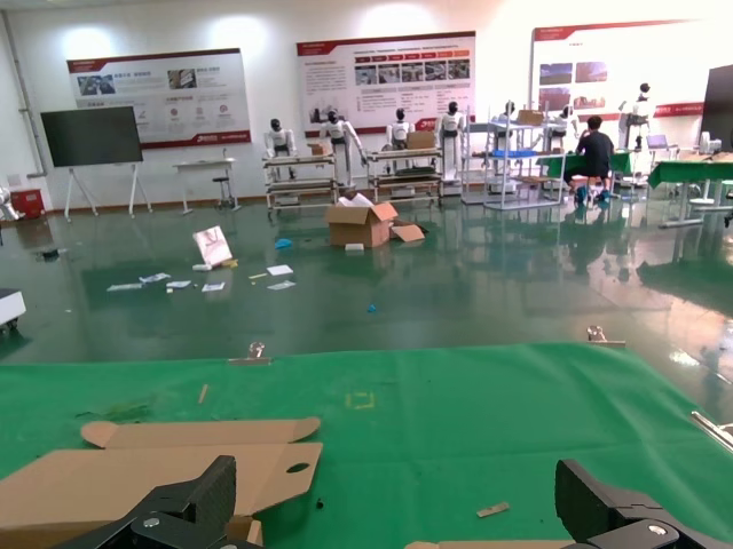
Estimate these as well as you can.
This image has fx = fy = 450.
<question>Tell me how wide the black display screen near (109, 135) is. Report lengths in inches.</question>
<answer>28.4</answer>
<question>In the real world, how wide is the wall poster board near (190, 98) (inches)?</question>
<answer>47.1</answer>
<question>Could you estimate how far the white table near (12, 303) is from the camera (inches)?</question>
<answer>104.5</answer>
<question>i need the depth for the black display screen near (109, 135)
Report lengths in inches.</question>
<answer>240.4</answer>
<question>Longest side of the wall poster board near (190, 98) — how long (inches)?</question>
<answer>89.1</answer>
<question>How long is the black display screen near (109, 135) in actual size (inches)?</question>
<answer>46.8</answer>
